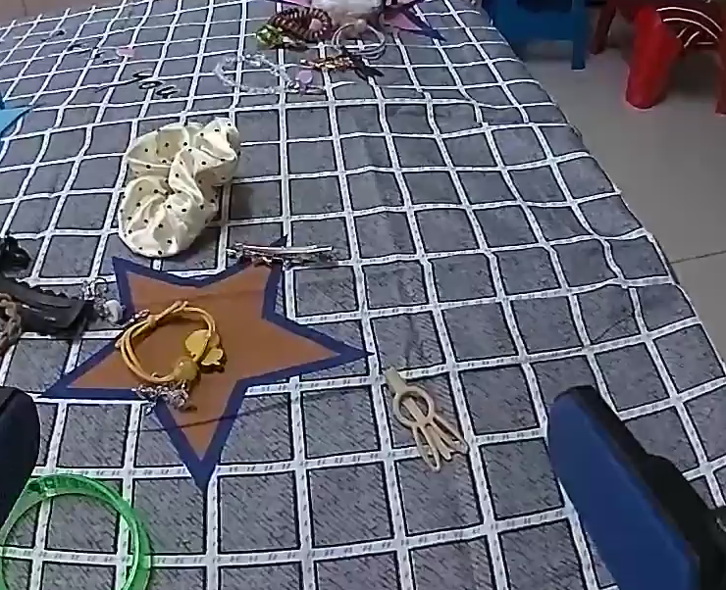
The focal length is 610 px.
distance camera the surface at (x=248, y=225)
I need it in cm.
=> The distance from the camera to the surface at (x=248, y=225) is 37.3cm.
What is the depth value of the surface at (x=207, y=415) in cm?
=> The z-distance from the camera to the surface at (x=207, y=415) is 28.0cm.
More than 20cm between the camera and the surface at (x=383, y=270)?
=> yes
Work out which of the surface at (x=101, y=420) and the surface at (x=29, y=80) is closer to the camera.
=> Of the surface at (x=101, y=420) and the surface at (x=29, y=80), the camera is closer to the surface at (x=101, y=420).
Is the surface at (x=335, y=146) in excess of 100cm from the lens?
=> no
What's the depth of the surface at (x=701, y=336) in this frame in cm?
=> In camera coordinates, the surface at (x=701, y=336) has a depth of 30.9cm.
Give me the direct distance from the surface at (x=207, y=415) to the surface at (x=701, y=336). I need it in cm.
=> The distance separating the surface at (x=207, y=415) and the surface at (x=701, y=336) is roughly 27.2cm.
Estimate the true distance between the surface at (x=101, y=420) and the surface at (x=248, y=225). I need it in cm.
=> The surface at (x=248, y=225) lies at a distance from the surface at (x=101, y=420) of about 15.7cm.
